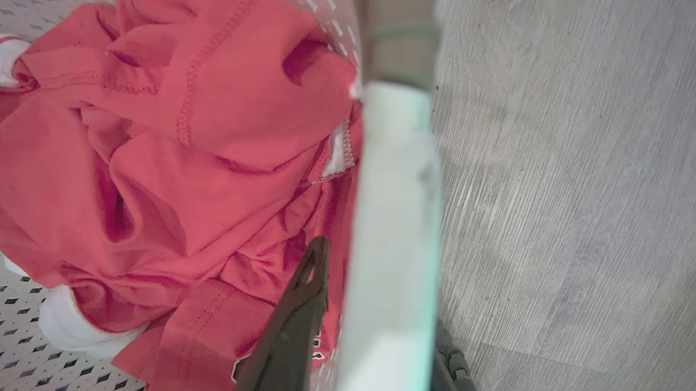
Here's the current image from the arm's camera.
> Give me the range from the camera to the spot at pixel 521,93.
37.3 centimeters.
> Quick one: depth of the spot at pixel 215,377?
17.5 centimeters.
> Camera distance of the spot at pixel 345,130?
15.4 centimeters.
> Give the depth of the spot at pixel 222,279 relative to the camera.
18.0 centimeters.
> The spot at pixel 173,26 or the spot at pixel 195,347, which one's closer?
The spot at pixel 173,26.
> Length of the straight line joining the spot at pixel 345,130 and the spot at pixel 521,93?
32.1 centimeters.
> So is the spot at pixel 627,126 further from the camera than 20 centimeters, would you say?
Yep.
